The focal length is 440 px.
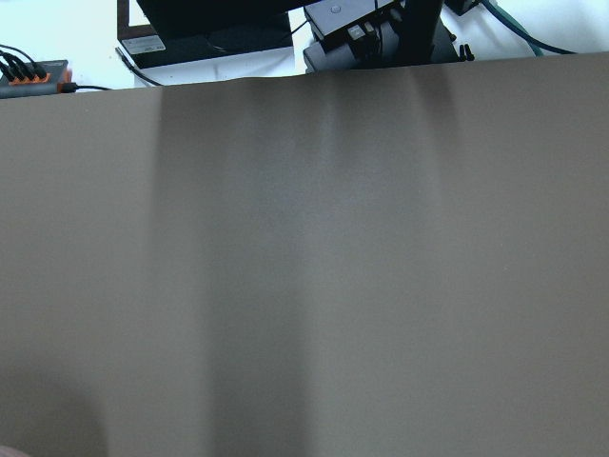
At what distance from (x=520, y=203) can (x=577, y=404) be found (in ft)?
0.64

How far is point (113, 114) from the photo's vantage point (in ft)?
1.67

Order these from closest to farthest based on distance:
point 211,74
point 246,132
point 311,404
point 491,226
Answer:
point 311,404, point 491,226, point 246,132, point 211,74

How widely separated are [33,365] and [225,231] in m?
0.24

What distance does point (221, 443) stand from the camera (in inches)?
16.30

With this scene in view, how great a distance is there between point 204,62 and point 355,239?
36.3 cm

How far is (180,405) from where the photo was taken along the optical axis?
42.5 cm

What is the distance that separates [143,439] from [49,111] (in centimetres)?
38.2

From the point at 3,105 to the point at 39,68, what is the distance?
0.11 meters

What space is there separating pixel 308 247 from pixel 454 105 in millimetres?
222

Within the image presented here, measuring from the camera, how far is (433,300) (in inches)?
16.95

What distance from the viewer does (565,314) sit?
1.369ft

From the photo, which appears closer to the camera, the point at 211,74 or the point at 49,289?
the point at 49,289

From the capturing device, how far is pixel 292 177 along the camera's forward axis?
1.550ft

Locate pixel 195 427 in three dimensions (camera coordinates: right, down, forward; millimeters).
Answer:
(-105, 191, 419)

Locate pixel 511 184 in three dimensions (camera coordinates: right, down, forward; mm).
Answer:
(211, -44, 452)

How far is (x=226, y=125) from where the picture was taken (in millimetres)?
494

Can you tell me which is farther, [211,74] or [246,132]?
[211,74]

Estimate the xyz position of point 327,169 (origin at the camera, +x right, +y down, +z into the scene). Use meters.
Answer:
(0.024, -0.061, 0.471)

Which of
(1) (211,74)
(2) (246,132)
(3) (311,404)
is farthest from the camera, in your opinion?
(1) (211,74)

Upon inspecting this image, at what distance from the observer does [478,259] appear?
43.6 centimetres

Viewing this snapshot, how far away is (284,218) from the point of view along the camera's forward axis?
1.516 ft

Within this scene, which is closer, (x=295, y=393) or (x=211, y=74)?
(x=295, y=393)
